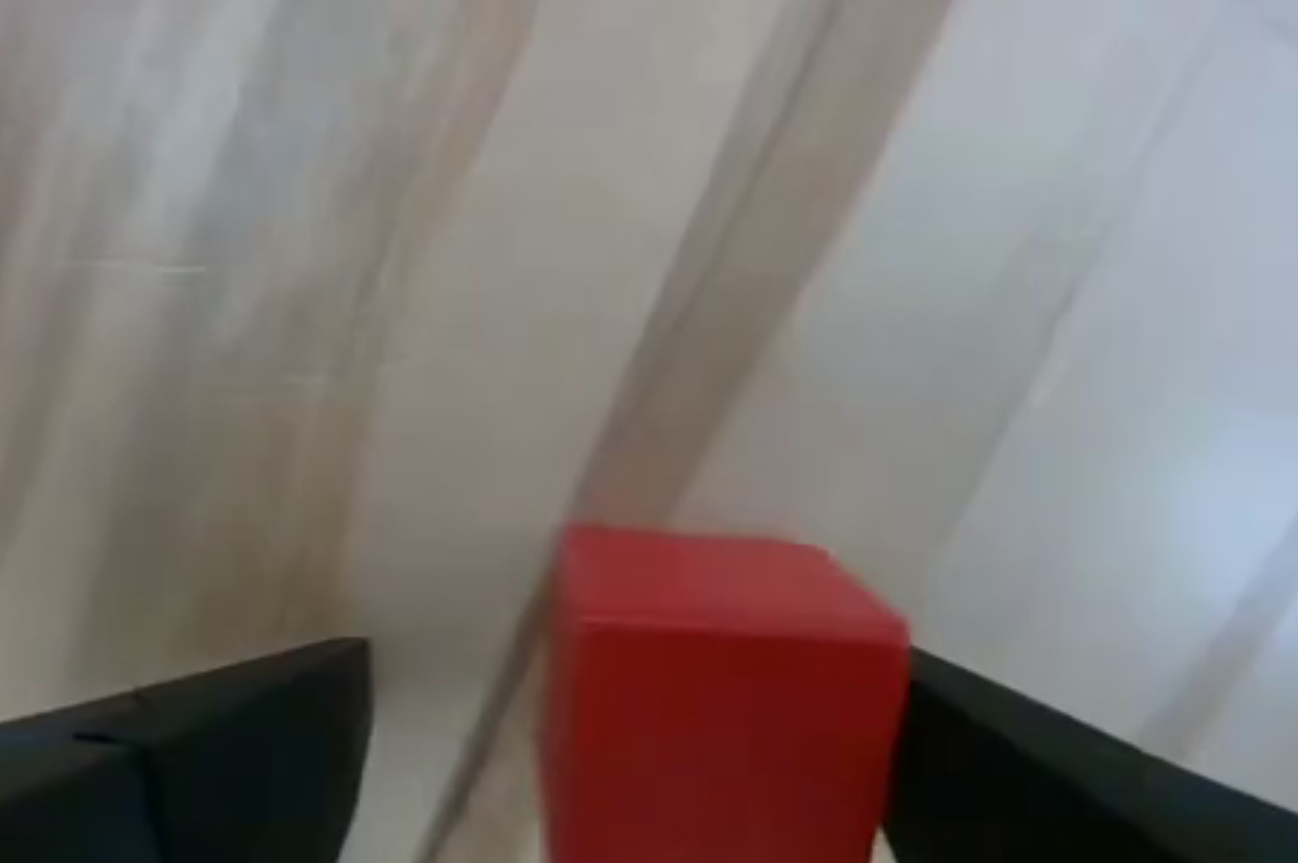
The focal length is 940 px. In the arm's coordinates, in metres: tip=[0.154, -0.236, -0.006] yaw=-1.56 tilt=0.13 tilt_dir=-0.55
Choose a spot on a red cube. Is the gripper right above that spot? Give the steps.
Red cube: at (719, 748)
Going straight down, the gripper lands at: (612, 681)
Gap right in the picture ~ 0.007 m
Gap up in the picture ~ 0.001 m
Picture right, in the arm's axes = (cos(yaw), sin(yaw)) = (cos(-1.56), sin(-1.56)) = (0.011, -1.000)
Picture up, in the arm's axes = (-sin(yaw), cos(yaw)) = (1.000, 0.011)
Move = gap right * picture right + gap up * picture up = 0.007 * (0.011, -1.000) + 0.001 * (1.000, 0.011) = (0.001, -0.007) m
Target = tip + move = (0.154, -0.236) + (0.001, -0.007) = (0.155, -0.243) m
Distance to move = sqrt(0.001**2 + (-0.007)**2) = 0.007 m
Lined up (within 0.02 m)? 0.007 < 0.02, so yes
